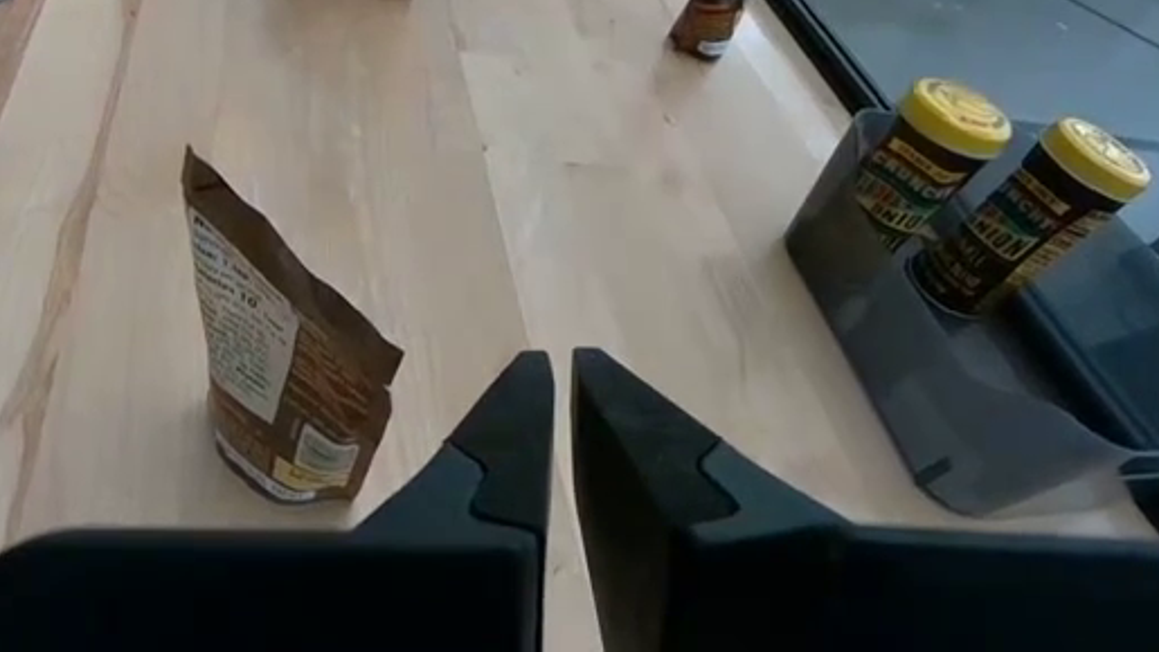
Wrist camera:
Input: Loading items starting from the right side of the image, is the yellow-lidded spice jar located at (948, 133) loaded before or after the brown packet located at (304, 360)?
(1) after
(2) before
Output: 2
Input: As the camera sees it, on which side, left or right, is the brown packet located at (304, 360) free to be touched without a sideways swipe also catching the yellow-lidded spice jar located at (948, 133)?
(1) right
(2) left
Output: 2
